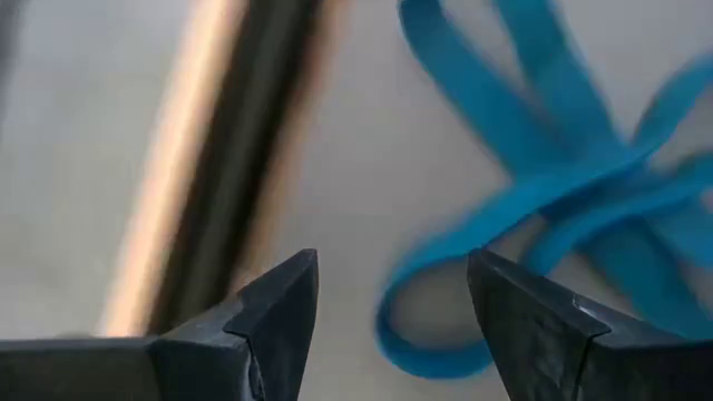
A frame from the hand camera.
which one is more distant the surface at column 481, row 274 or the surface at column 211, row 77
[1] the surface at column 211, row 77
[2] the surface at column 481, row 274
1
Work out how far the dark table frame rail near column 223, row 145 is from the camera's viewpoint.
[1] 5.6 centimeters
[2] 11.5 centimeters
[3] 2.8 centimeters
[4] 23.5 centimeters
2
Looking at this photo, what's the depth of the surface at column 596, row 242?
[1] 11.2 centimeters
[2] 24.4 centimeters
1
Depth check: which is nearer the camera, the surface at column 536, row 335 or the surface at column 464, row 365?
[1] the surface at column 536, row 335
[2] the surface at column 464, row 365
1
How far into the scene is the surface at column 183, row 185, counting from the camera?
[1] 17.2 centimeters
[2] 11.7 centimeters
2
